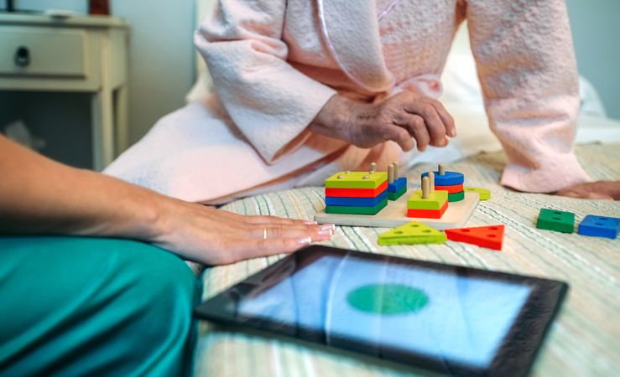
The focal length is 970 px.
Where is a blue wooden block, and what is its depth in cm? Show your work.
Location: (356, 201)
Endpoints: (325, 203), (387, 197)
Size in pixels = sqrt((387 - 325)**2 + (203 - 197)**2) = 62 px
Physical size ~ 6.9 cm
Distance from the camera = focal length * physical size / size in pixels = 970 * 6.9 / 62 = 108.0 cm
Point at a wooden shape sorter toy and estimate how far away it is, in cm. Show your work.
Location: (390, 208)
Endpoints: (326, 199), (472, 211)
Size in pixels = sqrt((472 - 326)**2 + (211 - 199)**2) = 146 px
Physical size ~ 16.2 cm
Distance from the camera = focal length * physical size / size in pixels = 970 * 16.2 / 146 = 107.6 cm
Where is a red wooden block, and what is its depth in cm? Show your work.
Location: (356, 192)
Endpoints: (325, 193), (387, 188)
Size in pixels = sqrt((387 - 325)**2 + (193 - 188)**2) = 62 px
Physical size ~ 6.9 cm
Distance from the camera = focal length * physical size / size in pixels = 970 * 6.9 / 62 = 108.0 cm
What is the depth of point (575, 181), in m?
1.275
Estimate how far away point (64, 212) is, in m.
0.868
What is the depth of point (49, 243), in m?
0.862
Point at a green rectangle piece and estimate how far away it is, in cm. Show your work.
Location: (356, 180)
Endpoints: (325, 182), (387, 178)
Size in pixels = sqrt((387 - 325)**2 + (182 - 178)**2) = 62 px
Physical size ~ 6.9 cm
Distance from the camera = focal length * physical size / size in pixels = 970 * 6.9 / 62 = 108.0 cm
